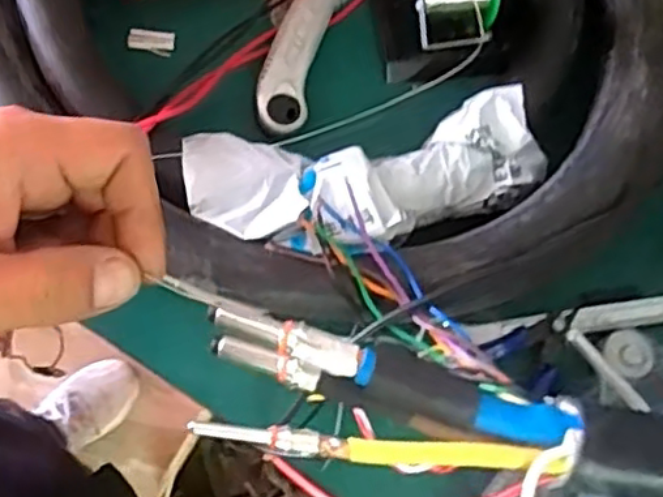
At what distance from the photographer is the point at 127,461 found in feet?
4.238

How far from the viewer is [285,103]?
0.544 m

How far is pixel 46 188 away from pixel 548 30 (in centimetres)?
44.4

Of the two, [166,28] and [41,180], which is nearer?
[41,180]

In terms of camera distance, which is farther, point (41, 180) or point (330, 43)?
point (330, 43)

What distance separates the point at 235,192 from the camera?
0.468 m

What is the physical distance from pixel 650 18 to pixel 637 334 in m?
0.211

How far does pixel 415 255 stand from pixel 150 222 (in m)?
0.256

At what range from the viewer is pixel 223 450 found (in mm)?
1197

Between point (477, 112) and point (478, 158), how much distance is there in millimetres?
34

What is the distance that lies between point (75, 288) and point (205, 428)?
0.139 metres

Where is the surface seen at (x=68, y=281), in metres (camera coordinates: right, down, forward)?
(-0.079, 0.010, 0.224)

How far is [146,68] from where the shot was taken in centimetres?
56.0

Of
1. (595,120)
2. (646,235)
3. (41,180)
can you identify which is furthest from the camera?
(646,235)

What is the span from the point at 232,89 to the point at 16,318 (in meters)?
0.344

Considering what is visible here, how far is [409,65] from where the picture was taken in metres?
0.574

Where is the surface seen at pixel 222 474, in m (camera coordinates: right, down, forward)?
(-0.170, 0.341, 1.199)

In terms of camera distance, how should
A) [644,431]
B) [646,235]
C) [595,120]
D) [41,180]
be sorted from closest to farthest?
[41,180]
[644,431]
[595,120]
[646,235]

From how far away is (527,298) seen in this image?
1.806 ft

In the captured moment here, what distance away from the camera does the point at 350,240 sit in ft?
1.500

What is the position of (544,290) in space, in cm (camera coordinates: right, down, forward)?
(13.8, 2.6, 55.4)

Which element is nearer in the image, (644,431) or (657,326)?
(644,431)

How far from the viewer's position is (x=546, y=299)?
21.80 inches
